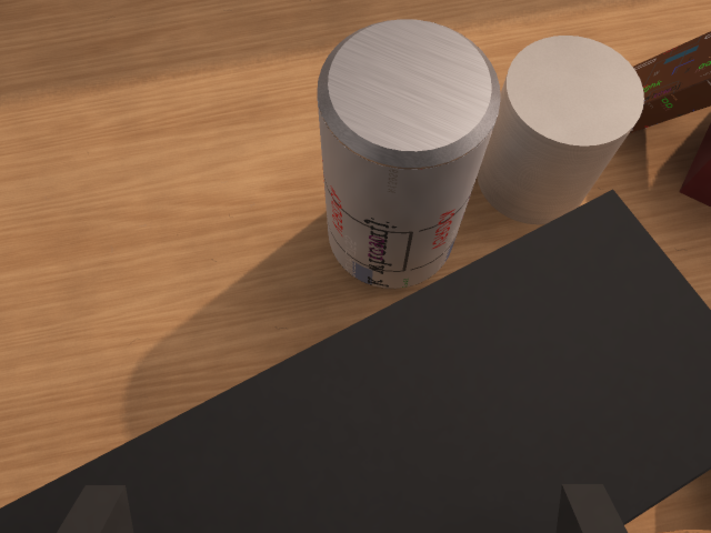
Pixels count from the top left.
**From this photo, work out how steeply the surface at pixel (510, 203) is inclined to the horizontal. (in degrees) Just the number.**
90

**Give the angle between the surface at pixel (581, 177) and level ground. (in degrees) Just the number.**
90

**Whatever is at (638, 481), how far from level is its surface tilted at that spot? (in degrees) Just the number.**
0

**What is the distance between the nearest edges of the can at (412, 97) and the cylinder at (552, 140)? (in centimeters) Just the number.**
2.3

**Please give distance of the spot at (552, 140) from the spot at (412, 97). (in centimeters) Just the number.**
8.2

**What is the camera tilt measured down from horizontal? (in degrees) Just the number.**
67

